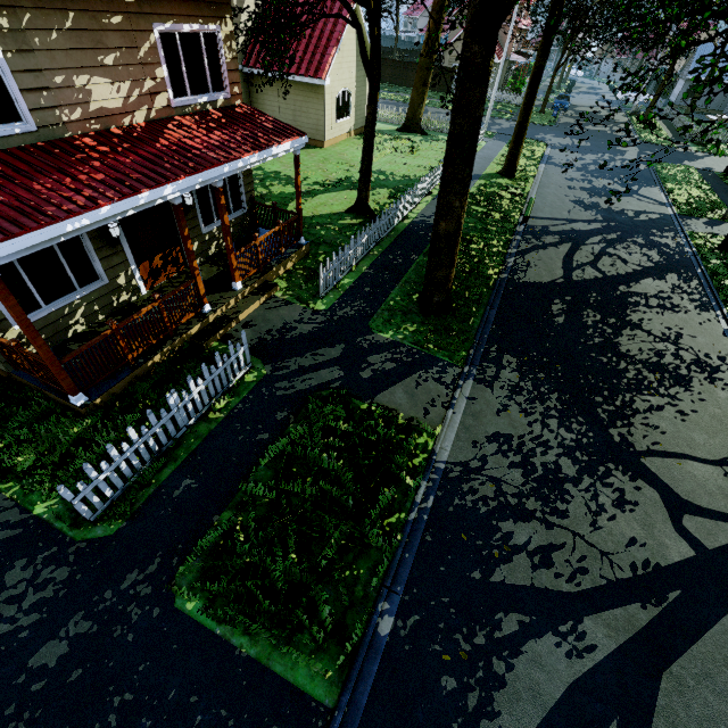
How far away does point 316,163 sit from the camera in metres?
19.4

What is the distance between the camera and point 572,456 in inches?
292

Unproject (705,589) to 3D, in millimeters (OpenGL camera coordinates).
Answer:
(5436, -3591, -5789)

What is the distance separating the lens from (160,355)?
26.0 ft

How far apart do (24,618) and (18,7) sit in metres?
8.88

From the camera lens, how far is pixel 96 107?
695cm

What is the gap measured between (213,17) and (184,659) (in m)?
12.5

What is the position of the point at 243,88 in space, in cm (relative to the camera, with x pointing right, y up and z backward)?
(-690, 1587, -2094)

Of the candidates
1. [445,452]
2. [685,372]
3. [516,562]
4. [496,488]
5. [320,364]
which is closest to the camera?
[516,562]

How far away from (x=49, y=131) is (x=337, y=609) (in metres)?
9.29

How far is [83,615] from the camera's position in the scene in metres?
4.86

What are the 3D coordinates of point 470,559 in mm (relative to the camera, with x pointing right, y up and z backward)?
(1712, -3140, -5859)

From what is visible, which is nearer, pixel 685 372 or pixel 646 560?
pixel 646 560

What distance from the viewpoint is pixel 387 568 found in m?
5.69

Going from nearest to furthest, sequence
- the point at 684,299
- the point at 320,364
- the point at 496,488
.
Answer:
1. the point at 496,488
2. the point at 320,364
3. the point at 684,299

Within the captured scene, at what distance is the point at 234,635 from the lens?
4.87 metres

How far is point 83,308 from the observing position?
26.3ft

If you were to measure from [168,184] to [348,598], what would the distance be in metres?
7.62

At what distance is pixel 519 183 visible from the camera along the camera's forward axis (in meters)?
20.2

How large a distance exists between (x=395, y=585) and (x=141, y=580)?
367cm

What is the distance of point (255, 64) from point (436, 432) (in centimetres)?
2310

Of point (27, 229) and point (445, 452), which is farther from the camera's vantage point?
point (445, 452)

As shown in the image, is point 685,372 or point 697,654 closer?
point 697,654
